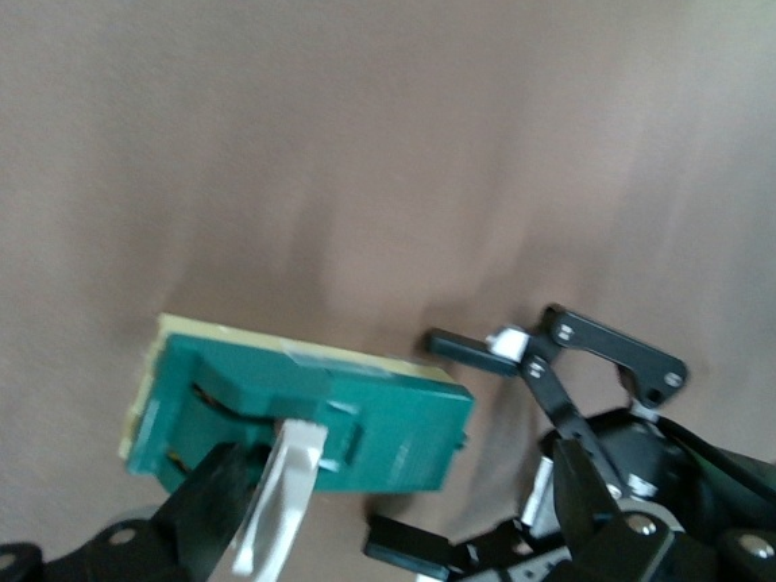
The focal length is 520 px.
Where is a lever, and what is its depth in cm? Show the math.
Position in the image: (278, 503)
Endpoints: (257, 491), (306, 511)
Apparent size = √((306 - 257)² + (511 - 491)²) = 53 px
True size ≈ 1.4 cm
Distance = focal length × true size / apparent size = 520 × 1.4 / 53 = 13.7 cm
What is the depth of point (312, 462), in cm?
14.1
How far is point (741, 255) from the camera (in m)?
0.347
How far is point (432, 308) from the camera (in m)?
0.229
